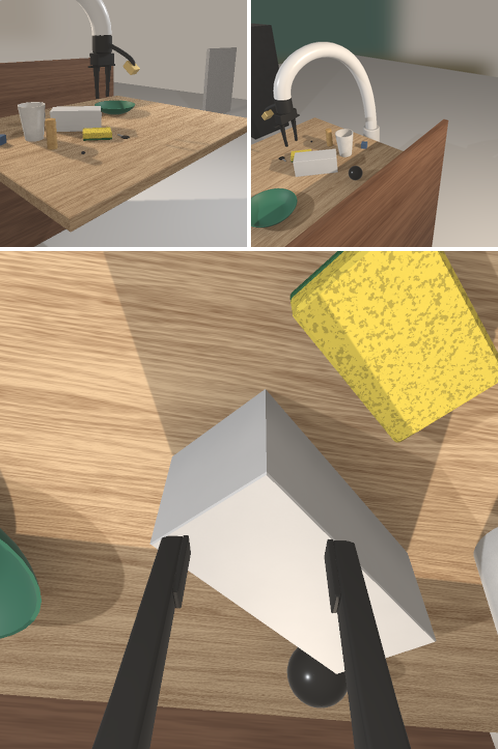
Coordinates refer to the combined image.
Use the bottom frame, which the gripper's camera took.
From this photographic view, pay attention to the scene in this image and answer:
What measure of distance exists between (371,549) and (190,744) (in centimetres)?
41.3

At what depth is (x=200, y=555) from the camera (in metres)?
0.212

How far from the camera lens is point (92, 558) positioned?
1.076ft

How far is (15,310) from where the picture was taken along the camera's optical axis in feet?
0.672

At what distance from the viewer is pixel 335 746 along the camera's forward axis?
1.787 ft

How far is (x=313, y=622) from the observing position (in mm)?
250

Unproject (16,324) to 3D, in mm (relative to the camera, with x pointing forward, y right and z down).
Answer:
(209, -113, -86)

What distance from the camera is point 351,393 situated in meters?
0.230

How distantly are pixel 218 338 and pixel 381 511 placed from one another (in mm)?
156

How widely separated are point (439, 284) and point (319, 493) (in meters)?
0.103

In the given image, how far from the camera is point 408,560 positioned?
305 millimetres

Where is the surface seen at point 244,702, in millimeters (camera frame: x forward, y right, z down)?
(499, -5, 236)

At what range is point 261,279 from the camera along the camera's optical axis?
19.3 cm

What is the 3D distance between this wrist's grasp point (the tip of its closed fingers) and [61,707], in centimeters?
51.8

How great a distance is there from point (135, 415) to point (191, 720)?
0.444 meters

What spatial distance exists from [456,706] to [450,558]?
0.279 m

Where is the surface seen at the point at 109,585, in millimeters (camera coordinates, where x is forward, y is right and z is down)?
(351, -114, 70)

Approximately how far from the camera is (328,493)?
23.0 cm
